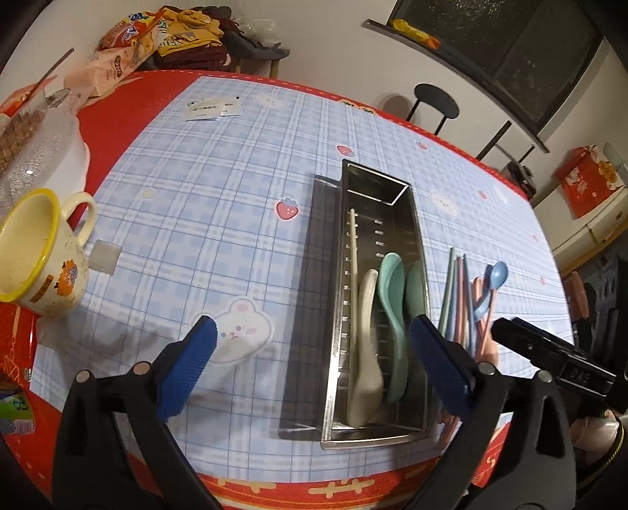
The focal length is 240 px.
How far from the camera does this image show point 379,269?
0.235m

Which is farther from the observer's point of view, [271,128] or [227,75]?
[227,75]

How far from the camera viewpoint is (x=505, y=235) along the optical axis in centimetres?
40.2

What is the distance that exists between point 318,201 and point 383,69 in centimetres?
112.0

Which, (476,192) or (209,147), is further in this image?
(476,192)

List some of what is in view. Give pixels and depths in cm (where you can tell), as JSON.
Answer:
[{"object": "coloured chopsticks", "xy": [457, 298], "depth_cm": 27.2}, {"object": "yellow-rimmed mug", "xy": [39, 255]}, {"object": "blue spoon", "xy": [492, 286], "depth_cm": 28.8}, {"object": "cream chopstick", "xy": [353, 275], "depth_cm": 23.8}, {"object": "steel utensil tray", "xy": [378, 314], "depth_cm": 22.9}, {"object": "cream spoon", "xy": [367, 376], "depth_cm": 18.0}]

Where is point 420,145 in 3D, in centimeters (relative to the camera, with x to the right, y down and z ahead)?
(23.1, -23.2, 45.4)

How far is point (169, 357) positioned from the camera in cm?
7.2

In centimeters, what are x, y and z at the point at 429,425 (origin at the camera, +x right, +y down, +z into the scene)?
(9.5, 14.5, 14.5)

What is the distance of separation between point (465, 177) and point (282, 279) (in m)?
0.487

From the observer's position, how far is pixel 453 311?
258 mm

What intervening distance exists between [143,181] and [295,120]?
255mm

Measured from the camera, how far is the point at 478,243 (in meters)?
0.349

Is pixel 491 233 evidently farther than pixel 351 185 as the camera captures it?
Yes

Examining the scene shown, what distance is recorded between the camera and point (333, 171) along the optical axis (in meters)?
0.315

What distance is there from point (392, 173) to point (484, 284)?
0.230m

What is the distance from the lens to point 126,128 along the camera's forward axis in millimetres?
255

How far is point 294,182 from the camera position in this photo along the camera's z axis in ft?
0.933
